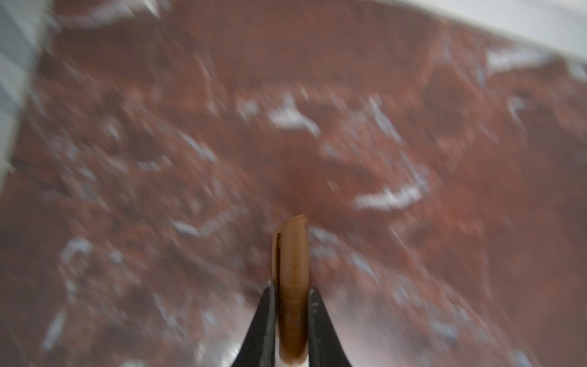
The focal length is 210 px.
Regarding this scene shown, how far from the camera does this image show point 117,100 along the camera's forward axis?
0.101 meters

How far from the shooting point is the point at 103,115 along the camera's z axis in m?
0.101

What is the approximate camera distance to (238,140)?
0.329 ft

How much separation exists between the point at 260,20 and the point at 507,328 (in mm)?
184

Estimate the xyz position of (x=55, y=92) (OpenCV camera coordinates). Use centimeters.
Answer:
(-11.7, -4.2, 10.1)

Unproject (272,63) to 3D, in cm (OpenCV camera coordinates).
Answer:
(-1.0, -5.4, 9.9)

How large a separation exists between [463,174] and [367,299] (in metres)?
0.073

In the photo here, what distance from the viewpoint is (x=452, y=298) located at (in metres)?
0.100

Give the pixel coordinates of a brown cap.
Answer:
(292, 254)

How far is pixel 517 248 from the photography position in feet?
0.324

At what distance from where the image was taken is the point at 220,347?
0.102 metres

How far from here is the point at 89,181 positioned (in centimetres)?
10.2

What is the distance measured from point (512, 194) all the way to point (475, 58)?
6.3cm

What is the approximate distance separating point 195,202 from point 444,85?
13.1cm

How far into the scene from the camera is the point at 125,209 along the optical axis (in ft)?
0.334
